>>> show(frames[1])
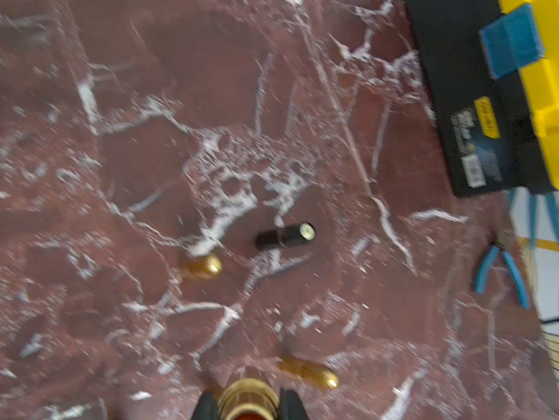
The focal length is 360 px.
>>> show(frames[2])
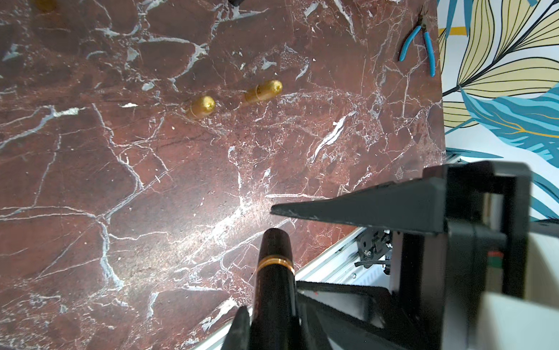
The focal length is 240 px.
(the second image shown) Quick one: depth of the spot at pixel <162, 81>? Looks like 271 millimeters.
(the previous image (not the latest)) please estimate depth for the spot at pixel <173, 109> I'd say 353 millimeters.
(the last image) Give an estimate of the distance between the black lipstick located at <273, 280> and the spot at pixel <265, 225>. That's roughly 260 millimeters.
